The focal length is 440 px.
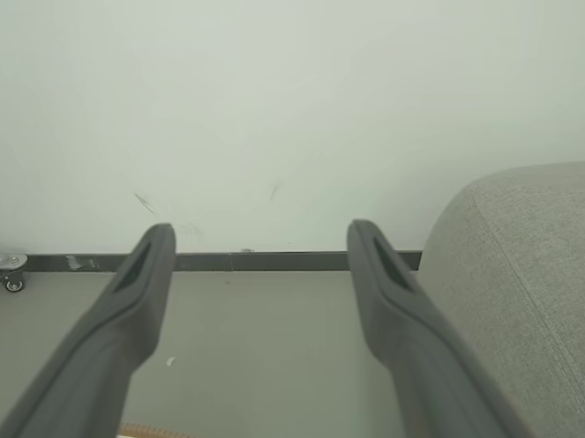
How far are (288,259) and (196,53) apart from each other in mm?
433

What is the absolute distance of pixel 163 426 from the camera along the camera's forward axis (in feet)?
2.069

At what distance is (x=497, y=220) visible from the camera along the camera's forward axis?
436mm

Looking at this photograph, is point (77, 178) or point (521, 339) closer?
point (521, 339)

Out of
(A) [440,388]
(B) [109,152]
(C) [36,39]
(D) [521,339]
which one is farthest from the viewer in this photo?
(B) [109,152]

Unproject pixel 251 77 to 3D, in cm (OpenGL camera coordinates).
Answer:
(-6.4, 23.0, -70.5)

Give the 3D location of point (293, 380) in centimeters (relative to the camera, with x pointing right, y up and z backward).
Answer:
(0.2, -25.4, -69.8)

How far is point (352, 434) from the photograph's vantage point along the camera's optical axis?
62.1 centimetres

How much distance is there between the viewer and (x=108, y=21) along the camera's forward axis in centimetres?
66.2

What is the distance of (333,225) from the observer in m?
0.854

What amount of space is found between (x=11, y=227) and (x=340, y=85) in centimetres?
74.8

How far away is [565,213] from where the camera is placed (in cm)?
40.6

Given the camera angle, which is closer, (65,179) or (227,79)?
(227,79)

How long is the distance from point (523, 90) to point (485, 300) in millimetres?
443

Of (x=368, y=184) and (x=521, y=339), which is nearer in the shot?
(x=521, y=339)

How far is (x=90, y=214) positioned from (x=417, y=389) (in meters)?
0.905

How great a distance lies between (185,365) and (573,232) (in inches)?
22.90

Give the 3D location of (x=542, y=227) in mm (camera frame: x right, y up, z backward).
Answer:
(213, -7, -401)

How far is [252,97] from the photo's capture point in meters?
0.722

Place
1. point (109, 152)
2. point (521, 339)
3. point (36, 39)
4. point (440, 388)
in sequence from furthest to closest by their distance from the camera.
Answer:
1. point (109, 152)
2. point (36, 39)
3. point (521, 339)
4. point (440, 388)

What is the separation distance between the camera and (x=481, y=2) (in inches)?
25.01

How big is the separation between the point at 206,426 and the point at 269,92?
52.8cm

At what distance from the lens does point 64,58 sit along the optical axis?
27.39 inches
